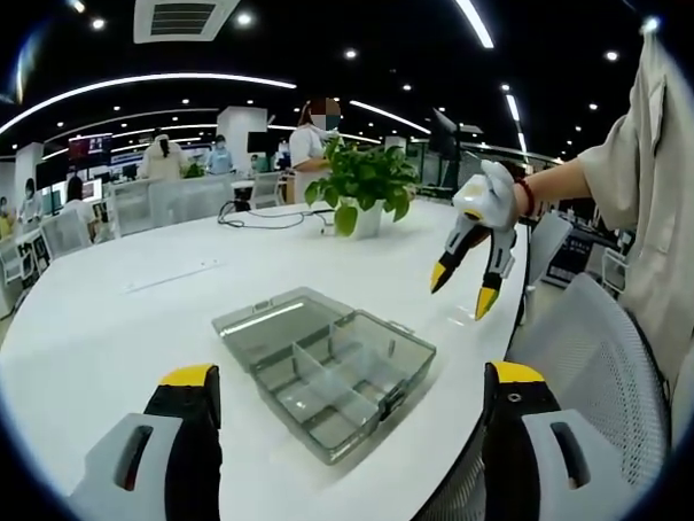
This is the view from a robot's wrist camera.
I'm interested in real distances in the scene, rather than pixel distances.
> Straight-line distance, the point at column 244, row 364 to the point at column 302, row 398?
70 mm.
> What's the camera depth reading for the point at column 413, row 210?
1399 mm.
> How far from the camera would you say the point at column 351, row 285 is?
470 mm.
